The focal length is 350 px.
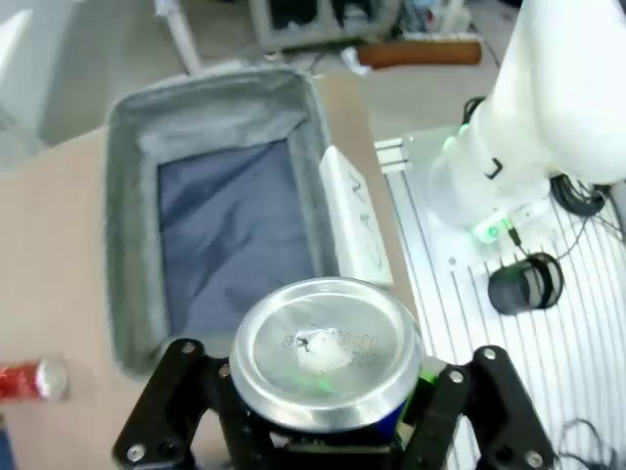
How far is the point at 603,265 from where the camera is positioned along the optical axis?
51.2cm

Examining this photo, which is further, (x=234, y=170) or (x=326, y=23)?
(x=326, y=23)

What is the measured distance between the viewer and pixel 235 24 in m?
1.55

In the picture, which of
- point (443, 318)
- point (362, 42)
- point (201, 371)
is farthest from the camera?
point (362, 42)

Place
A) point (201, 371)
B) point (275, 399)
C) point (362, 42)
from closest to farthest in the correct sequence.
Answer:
point (275, 399) → point (201, 371) → point (362, 42)

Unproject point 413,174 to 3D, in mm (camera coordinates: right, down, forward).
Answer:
(163, -106, 558)

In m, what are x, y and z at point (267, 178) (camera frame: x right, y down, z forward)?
(-0.053, -0.071, 0.404)

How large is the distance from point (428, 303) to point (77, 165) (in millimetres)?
552

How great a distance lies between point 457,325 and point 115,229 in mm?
466

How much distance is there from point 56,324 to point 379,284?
396 millimetres

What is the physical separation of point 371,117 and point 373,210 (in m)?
1.13

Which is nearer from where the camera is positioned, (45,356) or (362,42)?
(45,356)

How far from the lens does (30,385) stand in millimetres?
298

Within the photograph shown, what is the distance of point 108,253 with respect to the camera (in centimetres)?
28.1

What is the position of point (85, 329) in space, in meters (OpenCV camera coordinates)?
(-0.276, 0.109, 0.361)

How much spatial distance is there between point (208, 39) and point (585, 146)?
1.77 m

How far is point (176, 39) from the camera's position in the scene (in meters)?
1.23

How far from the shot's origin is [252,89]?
365 mm

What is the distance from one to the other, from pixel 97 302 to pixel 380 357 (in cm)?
39.6

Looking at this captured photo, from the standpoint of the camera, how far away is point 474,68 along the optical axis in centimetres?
147.9

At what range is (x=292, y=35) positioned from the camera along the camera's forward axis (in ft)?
4.63

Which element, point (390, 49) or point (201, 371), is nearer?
point (201, 371)

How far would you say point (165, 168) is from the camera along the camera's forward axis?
0.41 metres
